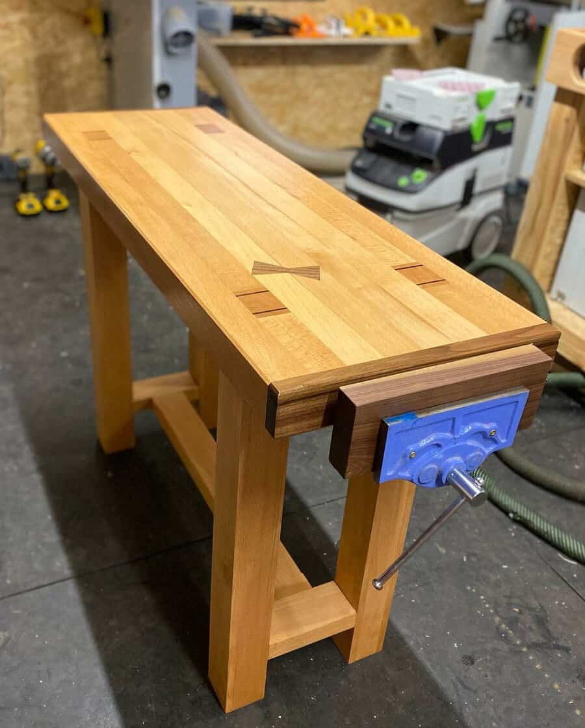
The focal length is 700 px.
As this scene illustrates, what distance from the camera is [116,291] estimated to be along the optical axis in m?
1.73

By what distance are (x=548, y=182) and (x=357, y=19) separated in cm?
215

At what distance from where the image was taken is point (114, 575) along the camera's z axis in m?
1.59

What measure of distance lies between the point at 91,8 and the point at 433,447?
324 cm

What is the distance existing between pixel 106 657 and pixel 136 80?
8.59 feet

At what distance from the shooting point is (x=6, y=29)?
3289 millimetres

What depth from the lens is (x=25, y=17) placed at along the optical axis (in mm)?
3289

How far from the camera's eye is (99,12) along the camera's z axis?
10.9 feet

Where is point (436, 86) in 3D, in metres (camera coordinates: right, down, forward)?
(0.56, -1.08, 2.73)

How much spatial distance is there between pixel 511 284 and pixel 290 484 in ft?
3.67

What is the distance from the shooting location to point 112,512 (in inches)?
69.2

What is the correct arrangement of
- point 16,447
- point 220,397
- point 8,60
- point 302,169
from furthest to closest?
point 8,60, point 16,447, point 302,169, point 220,397

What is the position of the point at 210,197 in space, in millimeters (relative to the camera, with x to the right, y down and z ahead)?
(-155, -313, 1314)

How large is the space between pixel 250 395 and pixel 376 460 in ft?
0.60

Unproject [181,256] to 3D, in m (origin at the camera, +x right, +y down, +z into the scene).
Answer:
(-0.17, -0.17, 1.09)

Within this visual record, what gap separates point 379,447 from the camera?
89cm

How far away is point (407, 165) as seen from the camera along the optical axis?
9.10 ft

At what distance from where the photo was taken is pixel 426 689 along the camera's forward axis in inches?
55.1

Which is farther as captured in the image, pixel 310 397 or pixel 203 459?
pixel 203 459

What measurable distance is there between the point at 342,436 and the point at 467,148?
86.8 inches

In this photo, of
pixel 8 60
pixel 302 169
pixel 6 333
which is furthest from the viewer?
pixel 8 60

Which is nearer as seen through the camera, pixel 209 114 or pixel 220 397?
pixel 220 397

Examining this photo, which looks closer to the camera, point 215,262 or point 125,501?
point 215,262
